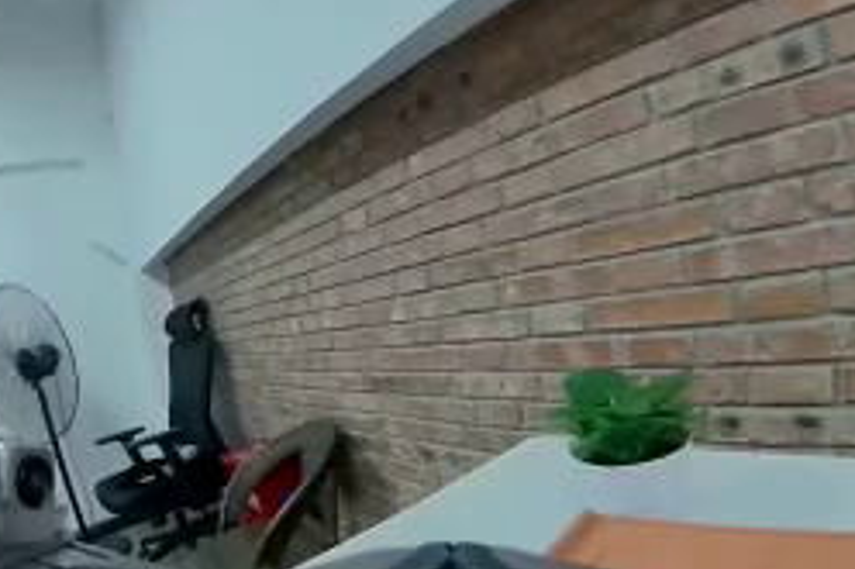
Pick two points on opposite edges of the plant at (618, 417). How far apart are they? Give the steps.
Real size ≈ 12.2 cm
Opposite edges: (553, 417), (694, 417)
Size in pixels = 694 - 553 = 141 px
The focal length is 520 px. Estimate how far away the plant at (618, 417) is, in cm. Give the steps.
Distance from the camera = focal length * real size / size in pixels = 520 * 12.2 / 141 = 45.0 cm
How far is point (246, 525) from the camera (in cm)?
154.8
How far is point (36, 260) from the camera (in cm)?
257.7
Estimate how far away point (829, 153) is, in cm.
54.2
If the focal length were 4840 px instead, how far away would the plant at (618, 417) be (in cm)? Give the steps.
Distance from the camera = focal length * real size / size in pixels = 4840 * 12.2 / 141 = 418.8 cm
